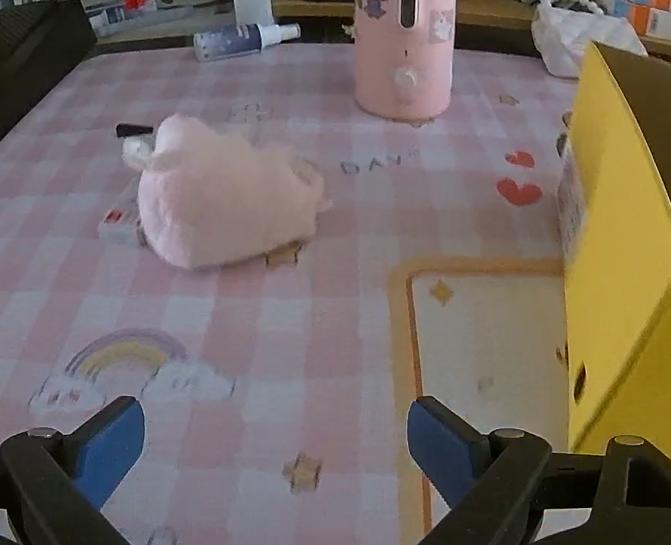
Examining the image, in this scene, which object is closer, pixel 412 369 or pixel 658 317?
pixel 658 317

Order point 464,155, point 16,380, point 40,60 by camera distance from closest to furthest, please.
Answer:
point 16,380
point 464,155
point 40,60

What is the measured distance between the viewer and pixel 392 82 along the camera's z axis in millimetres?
428

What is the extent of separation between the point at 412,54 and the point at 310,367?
27.0 centimetres

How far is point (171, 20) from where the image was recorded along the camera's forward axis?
66.8 centimetres

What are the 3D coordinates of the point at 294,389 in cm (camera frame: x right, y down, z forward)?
(-1.9, 5.5, 25.6)

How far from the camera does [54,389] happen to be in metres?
0.249

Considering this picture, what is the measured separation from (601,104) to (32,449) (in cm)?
29.5

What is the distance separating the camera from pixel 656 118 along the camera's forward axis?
1.006ft

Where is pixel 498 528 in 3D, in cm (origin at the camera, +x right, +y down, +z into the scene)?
(2.2, 3.3, 6.5)

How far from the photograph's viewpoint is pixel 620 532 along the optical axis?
0.198ft

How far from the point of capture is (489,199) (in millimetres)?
367

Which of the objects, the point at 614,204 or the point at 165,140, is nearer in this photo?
the point at 614,204

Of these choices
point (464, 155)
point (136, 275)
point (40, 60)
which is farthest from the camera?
point (40, 60)

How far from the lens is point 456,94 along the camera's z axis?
0.492m

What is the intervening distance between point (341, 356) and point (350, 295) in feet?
0.137

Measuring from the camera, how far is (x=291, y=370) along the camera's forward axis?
264 mm

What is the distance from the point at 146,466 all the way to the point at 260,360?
3.04 inches

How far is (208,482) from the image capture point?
219 millimetres

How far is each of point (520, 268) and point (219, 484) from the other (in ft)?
0.685

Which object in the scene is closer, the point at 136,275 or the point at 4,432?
the point at 4,432

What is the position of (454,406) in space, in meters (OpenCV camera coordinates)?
(0.056, 0.062, 0.249)

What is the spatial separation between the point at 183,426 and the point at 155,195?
0.390ft
